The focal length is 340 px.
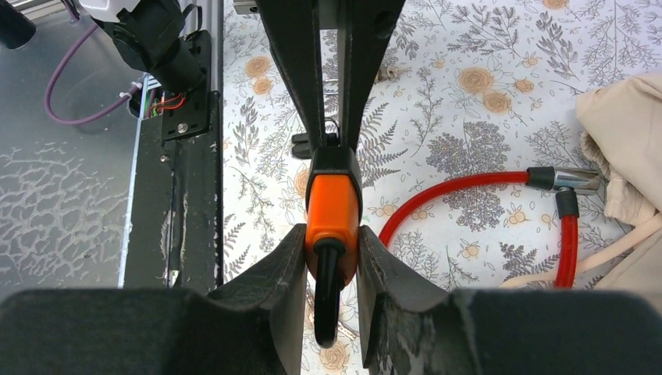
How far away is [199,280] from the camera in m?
0.38

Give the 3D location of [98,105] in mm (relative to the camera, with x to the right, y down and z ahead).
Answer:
(-377, -137, 535)

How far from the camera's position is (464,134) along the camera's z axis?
1.274ft

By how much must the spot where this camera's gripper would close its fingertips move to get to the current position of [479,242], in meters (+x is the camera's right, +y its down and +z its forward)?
(0.147, 0.033, 0.190)

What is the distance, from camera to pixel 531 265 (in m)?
0.32

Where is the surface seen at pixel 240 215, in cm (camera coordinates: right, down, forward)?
(-11.3, 2.9, 40.7)

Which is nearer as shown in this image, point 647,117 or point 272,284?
point 272,284

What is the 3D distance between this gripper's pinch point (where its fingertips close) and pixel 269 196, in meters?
0.27

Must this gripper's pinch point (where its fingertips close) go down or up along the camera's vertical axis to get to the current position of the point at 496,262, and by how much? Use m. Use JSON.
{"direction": "down", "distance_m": 0.052}

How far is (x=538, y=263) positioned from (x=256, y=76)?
42.4 cm

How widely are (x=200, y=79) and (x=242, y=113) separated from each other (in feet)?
0.31

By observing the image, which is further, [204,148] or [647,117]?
[204,148]

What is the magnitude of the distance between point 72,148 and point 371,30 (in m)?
0.57

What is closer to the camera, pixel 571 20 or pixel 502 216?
pixel 502 216

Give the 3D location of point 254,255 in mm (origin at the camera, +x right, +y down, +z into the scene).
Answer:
(-91, 73, 383)

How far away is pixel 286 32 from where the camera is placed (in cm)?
11.7

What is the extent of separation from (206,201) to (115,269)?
0.14 m

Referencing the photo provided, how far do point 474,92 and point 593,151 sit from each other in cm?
14.3

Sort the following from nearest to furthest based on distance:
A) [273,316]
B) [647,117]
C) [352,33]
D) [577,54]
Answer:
[273,316] → [352,33] → [647,117] → [577,54]

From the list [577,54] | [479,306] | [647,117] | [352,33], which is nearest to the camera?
[479,306]

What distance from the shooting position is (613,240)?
31.4 centimetres

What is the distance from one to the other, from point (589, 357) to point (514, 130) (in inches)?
15.76

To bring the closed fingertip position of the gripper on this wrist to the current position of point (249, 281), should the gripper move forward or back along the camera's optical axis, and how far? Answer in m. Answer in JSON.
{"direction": "back", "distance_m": 0.066}

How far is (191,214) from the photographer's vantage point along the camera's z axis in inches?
16.56

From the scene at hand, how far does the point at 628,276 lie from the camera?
0.28m

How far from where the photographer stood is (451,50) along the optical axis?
17.24 inches

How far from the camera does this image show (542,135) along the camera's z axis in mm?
369
